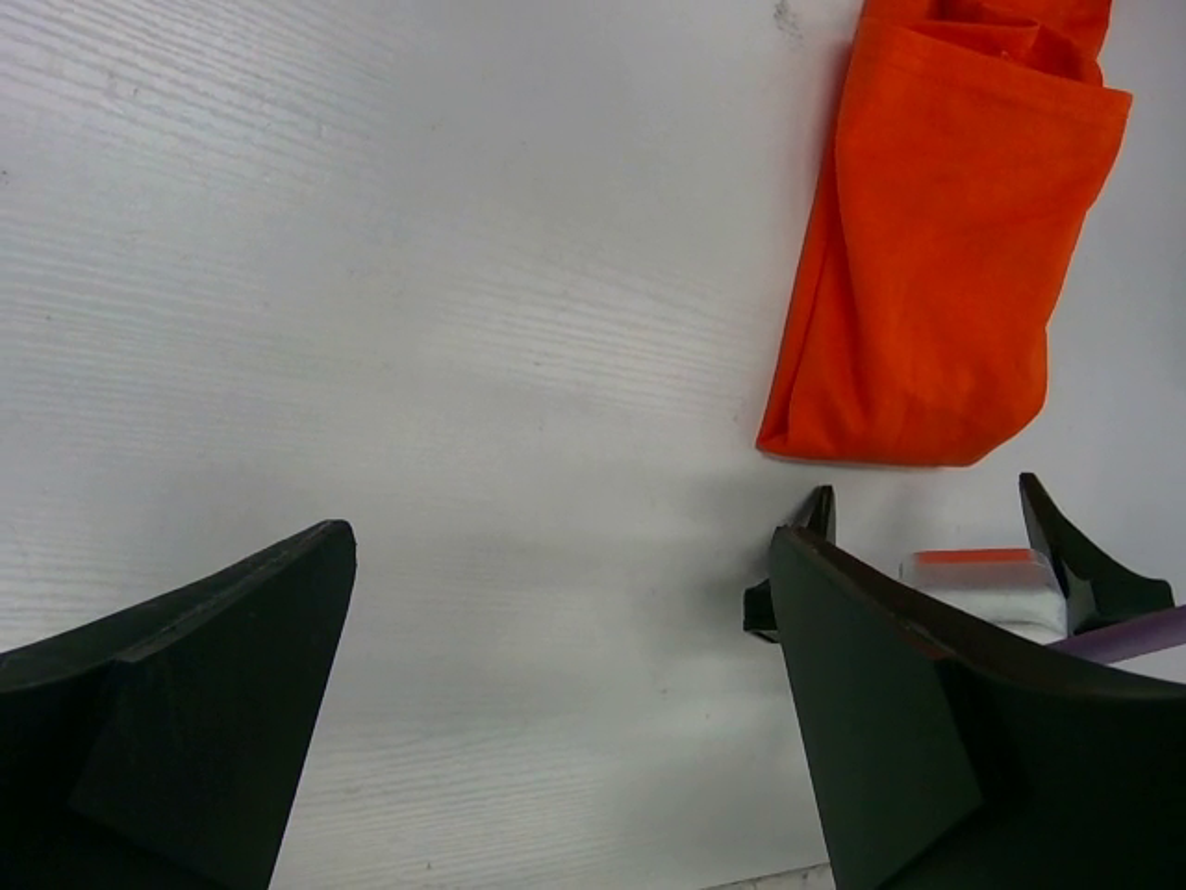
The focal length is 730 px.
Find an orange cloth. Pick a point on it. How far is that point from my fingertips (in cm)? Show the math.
Where the fingertips would meet: at (559, 538), depth ≈ 14.9 cm
Orange cloth: at (970, 158), depth ≈ 31.9 cm
Ahead = object depth - fingertip depth = 31.9 - 14.9 = 17.0 cm
Right of the fingertips ≈ 17.6 cm
Down from the fingertips ≈ -14.9 cm
Distance = √(ahead² + right² + down²) = √(17.0² + 17.6² + (-14.9)²) = 28.6 cm
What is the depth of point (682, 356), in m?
0.323
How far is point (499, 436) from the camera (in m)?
0.291
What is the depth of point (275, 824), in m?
0.114
